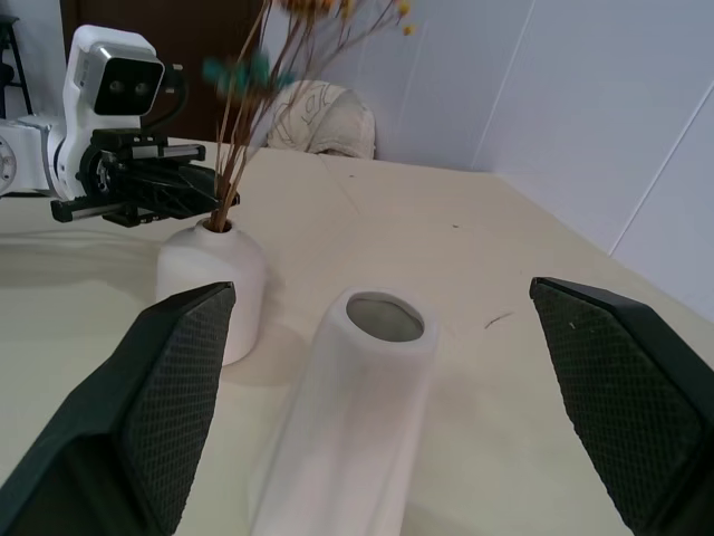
[INFO] lens-to-spot at pixel (x=142, y=344) distance: 69mm
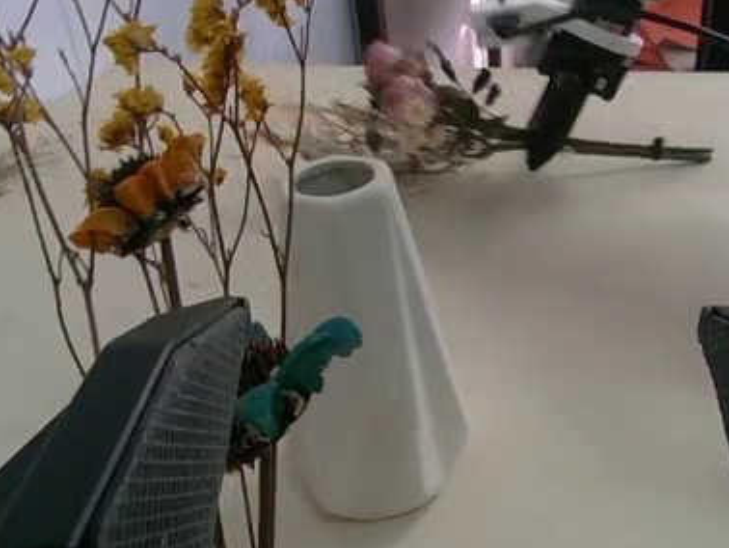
[INFO] lens-to-spot at pixel (x=367, y=137) distance: 639mm
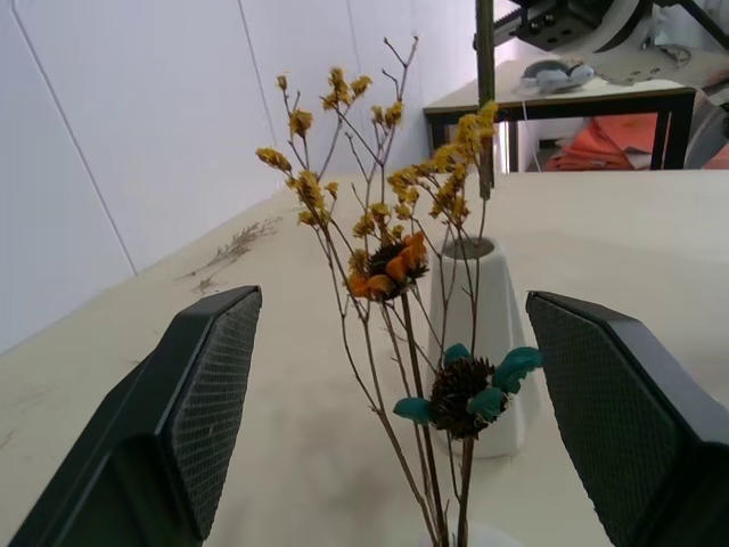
[INFO] lens-to-spot at pixel (x=95, y=302) distance: 664mm
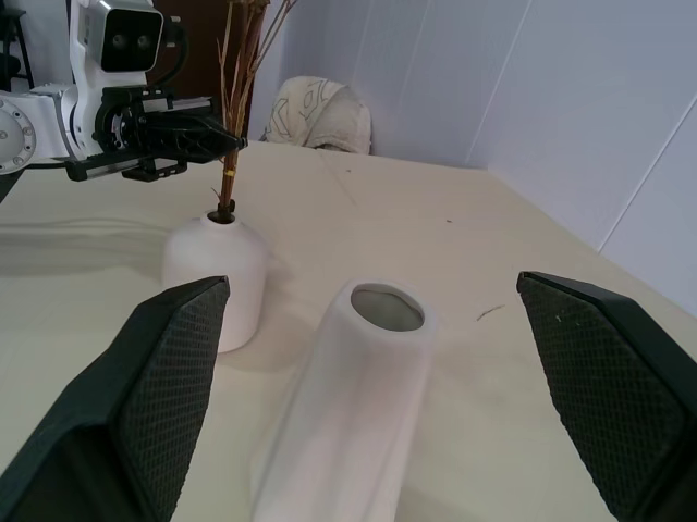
[INFO] lens-to-spot at pixel (x=196, y=110) distance: 292mm
